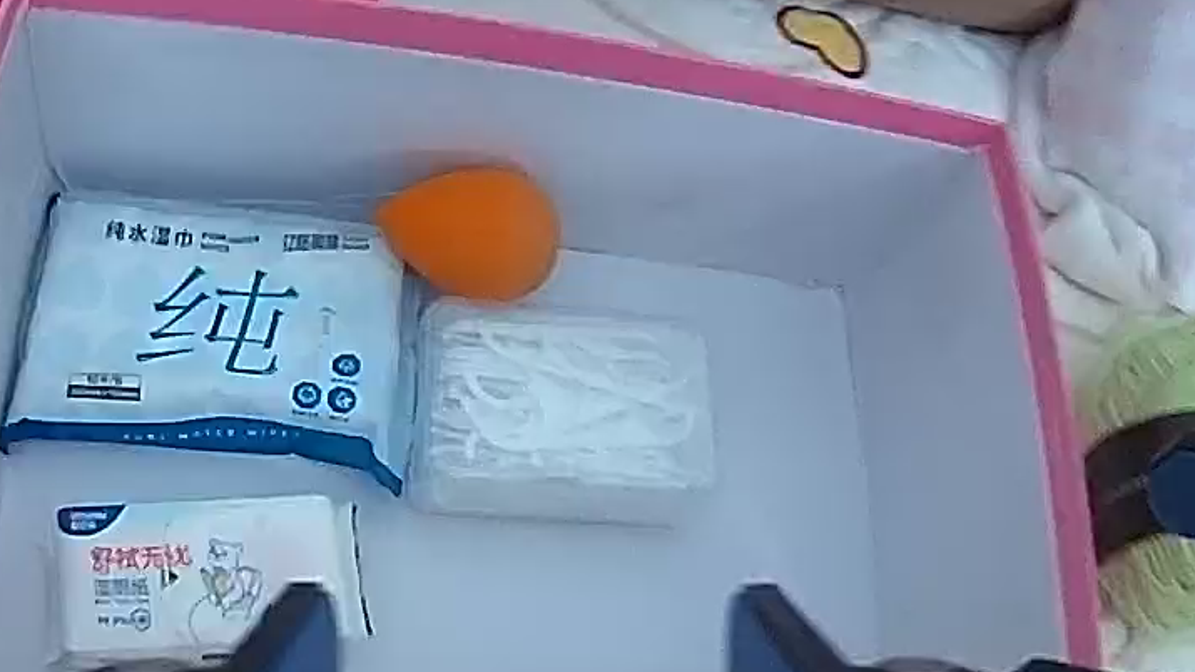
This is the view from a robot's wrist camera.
Splitting the picture with one vertical line so the orange sponge and the green yarn land on different sides, which side gets the orange sponge: left or right?
1: left
2: right
1
From the camera's spot, on which side of the orange sponge should I tell someone to look for the green yarn, left or right?
1: left
2: right
2
Comparing the blue-and-white soft tissue packet located at (208, 326) with the orange sponge, is it an error to call the blue-and-white soft tissue packet located at (208, 326) the larger one?
1: no
2: yes
1
After mirroring the image top-to-bottom, is the blue-and-white soft tissue packet located at (208, 326) on the left or right side?
1: left
2: right
1
Does moving the blue-and-white soft tissue packet located at (208, 326) to the image centre require decreasing its x-coordinate?
1: no
2: yes
1
When packing a bag, which of the orange sponge or the blue-and-white soft tissue packet located at (208, 326) is the less bulky item to fit in?
1: the orange sponge
2: the blue-and-white soft tissue packet
1
